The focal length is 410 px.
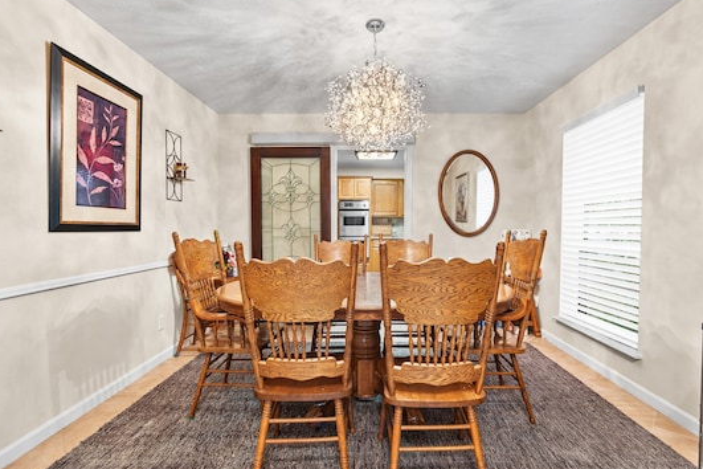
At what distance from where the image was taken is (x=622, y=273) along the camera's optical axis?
2.82 meters

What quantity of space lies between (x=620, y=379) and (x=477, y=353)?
1.52 m

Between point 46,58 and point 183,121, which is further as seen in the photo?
point 183,121

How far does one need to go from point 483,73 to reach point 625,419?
261 cm

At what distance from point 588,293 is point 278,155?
339 cm

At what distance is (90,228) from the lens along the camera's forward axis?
2.55 m

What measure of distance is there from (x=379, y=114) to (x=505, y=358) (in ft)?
6.77

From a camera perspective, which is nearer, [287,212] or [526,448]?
[526,448]

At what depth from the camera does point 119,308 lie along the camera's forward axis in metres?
2.87

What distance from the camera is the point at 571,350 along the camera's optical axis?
3457 millimetres

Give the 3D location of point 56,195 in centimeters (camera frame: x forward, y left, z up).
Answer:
(227, 161, 22)

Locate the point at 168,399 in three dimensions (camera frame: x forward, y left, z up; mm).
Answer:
(2714, 1179, -1063)

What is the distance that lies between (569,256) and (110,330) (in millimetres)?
3667

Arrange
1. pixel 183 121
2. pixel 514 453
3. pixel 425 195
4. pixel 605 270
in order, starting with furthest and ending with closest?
pixel 425 195 > pixel 183 121 > pixel 605 270 > pixel 514 453

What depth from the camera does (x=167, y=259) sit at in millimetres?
3458

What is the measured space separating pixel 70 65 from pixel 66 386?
1.83 m

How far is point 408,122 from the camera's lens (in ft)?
9.45

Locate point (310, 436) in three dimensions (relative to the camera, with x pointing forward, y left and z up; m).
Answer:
(2.20, 0.21, -1.07)

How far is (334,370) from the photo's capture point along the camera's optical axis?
1722 mm

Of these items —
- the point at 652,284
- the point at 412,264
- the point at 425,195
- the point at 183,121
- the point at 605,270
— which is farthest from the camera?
the point at 425,195

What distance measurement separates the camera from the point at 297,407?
2.54 meters

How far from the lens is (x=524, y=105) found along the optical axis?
4.13 meters

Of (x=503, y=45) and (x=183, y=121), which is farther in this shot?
(x=183, y=121)
